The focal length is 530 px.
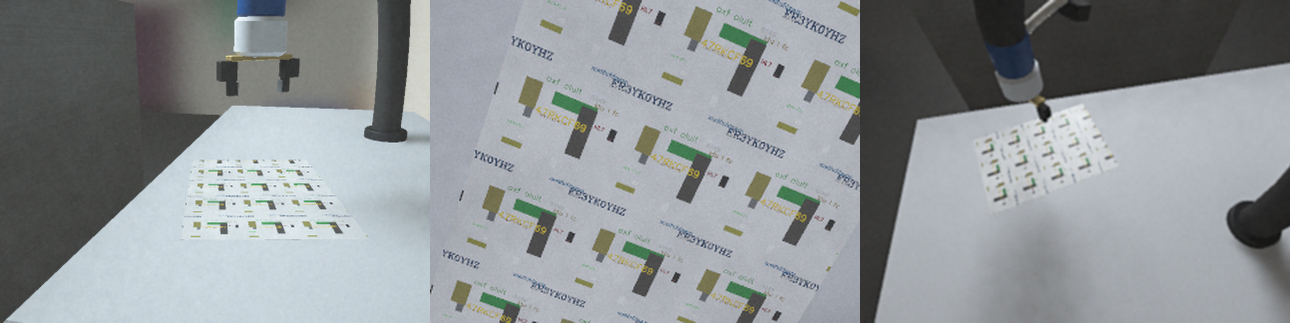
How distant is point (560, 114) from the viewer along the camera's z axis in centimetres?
28.3

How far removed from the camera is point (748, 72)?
0.270m

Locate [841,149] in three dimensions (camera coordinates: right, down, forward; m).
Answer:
(0.105, -0.006, 0.280)

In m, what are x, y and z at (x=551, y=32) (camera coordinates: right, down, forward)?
(-0.047, -0.064, 0.269)

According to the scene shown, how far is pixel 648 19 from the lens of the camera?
10.41 inches

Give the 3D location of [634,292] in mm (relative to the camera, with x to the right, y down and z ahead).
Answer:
(-6, 78, 316)

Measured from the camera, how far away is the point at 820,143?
0.280 meters

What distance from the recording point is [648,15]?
10.38 inches

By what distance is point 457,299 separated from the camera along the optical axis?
1.064 ft

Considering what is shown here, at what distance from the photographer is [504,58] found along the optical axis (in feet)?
0.903

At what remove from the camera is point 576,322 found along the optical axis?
1.067ft

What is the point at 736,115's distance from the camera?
278 millimetres
